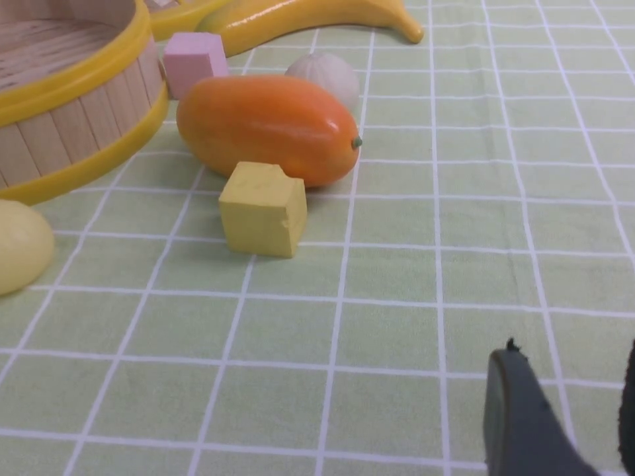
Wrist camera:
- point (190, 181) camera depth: 39.3 cm
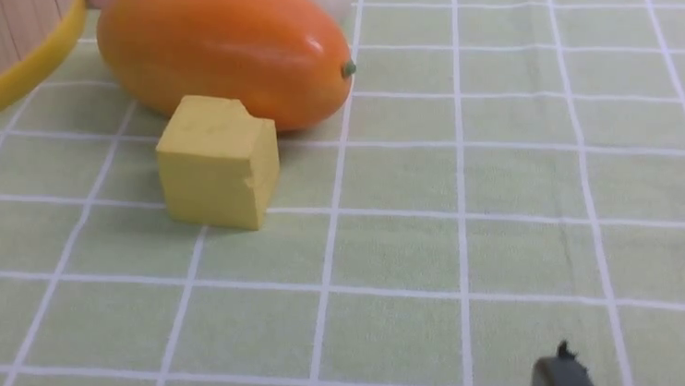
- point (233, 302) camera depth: 30.4 cm
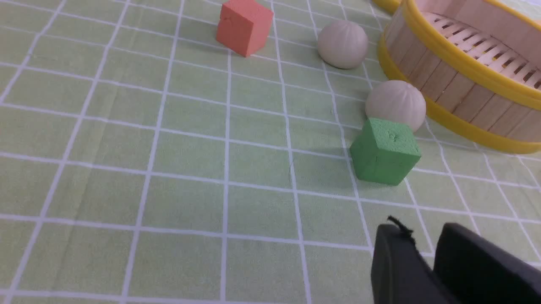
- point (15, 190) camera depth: 20.0 cm
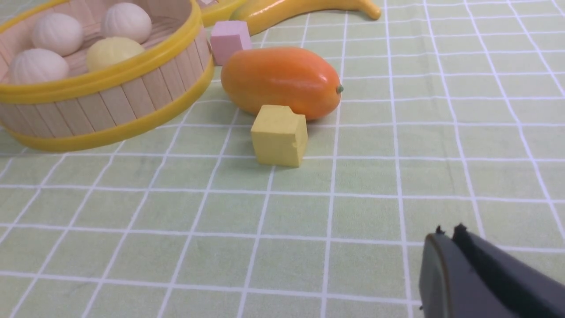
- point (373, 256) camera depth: 26.7 cm
